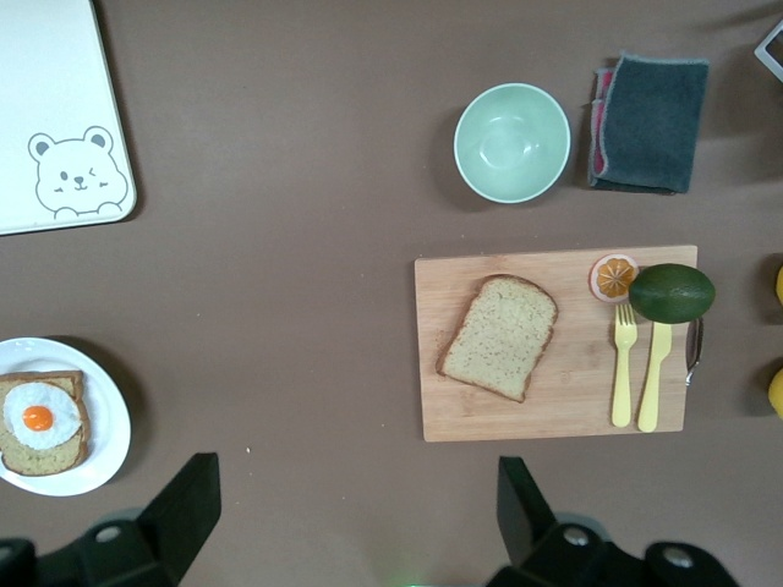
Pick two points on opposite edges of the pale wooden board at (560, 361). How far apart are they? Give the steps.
Actual size ≈ 23.5 cm
Opposite edges: (555, 252), (564, 436)
Apparent size = √((564 − 555)² + (436 − 252)²) = 184 px
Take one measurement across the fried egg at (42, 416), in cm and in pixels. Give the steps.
Actual size ≈ 9.1 cm
Opposite edges: (16, 387), (64, 440)
Apparent size = √((64 − 16)² + (440 − 387)²) = 72 px
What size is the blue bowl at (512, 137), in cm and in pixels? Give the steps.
Actual size ≈ 11.9 cm
Opposite edges: (512, 83), (512, 202)
Apparent size = 202 − 83 = 119 px
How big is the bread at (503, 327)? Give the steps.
Actual size ≈ 14.1 cm
Opposite edges: (478, 385), (525, 280)
Apparent size = √((525 − 478)² + (385 − 280)²) = 115 px
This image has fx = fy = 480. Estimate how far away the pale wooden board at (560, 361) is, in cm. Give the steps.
Depth = focal length × actual size / apparent size = 480 × 23.5 / 184 = 61.3 cm
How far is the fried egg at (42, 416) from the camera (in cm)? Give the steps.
Depth = focal length × actual size / apparent size = 480 × 9.1 / 72 = 60.7 cm
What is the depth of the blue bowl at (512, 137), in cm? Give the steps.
Depth = focal length × actual size / apparent size = 480 × 11.9 / 119 = 48.0 cm
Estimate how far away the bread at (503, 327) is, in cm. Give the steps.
Depth = focal length × actual size / apparent size = 480 × 14.1 / 115 = 58.9 cm
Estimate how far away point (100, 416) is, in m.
0.613
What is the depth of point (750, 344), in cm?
57.4
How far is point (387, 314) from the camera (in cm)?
58.8
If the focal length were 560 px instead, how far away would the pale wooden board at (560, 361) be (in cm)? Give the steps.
Depth = focal length × actual size / apparent size = 560 × 23.5 / 184 = 71.5 cm
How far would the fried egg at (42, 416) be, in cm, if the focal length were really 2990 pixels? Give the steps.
Depth = focal length × actual size / apparent size = 2990 × 9.1 / 72 = 377.9 cm
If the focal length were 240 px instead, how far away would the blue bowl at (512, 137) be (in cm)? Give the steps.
Depth = focal length × actual size / apparent size = 240 × 11.9 / 119 = 24.0 cm
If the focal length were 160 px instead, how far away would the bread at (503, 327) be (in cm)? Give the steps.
Depth = focal length × actual size / apparent size = 160 × 14.1 / 115 = 19.6 cm
